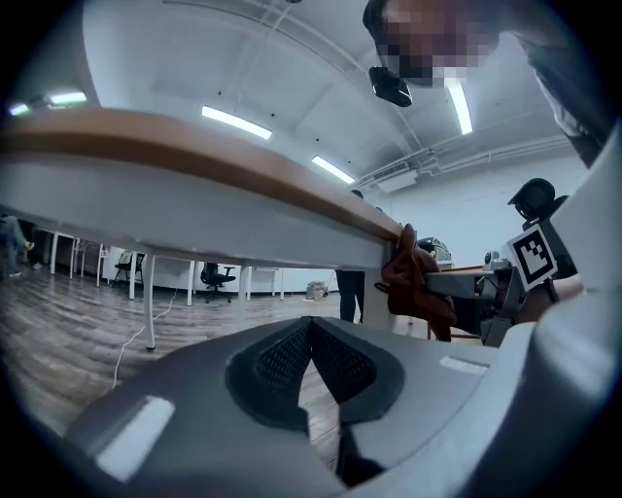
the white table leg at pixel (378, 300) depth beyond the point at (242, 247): 12.7 cm.
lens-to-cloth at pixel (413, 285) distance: 17.4 cm.
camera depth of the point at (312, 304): 274.5 cm.
